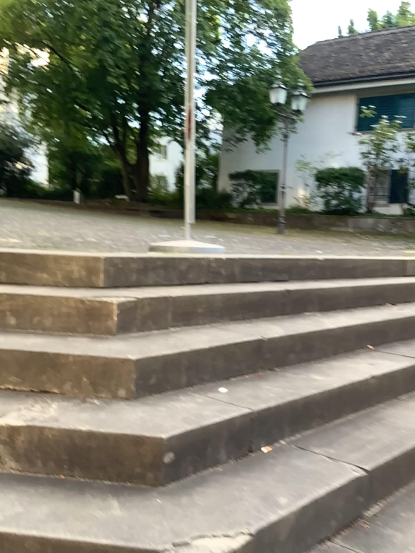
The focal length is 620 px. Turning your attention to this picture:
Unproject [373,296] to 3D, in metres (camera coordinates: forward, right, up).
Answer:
(4.05, 1.09, -0.13)

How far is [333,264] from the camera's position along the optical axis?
4.18 m

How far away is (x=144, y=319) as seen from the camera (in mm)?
2608

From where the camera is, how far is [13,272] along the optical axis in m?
2.82

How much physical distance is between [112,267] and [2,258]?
50cm

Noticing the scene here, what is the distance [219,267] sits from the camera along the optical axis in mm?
3334

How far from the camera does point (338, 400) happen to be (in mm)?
2498

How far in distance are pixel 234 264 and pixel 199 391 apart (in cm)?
139

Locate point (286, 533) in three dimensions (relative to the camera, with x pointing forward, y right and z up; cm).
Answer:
(160, 21, -67)

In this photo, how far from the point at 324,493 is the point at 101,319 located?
115 centimetres

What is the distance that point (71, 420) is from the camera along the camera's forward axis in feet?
5.95

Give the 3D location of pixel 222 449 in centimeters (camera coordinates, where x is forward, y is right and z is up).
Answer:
(193, 5, -54)

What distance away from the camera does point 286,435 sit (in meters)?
2.17

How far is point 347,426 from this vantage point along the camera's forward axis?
2.38 m

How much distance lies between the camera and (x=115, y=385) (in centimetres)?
206

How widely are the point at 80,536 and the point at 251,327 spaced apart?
157 centimetres

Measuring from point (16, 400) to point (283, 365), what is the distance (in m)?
1.20
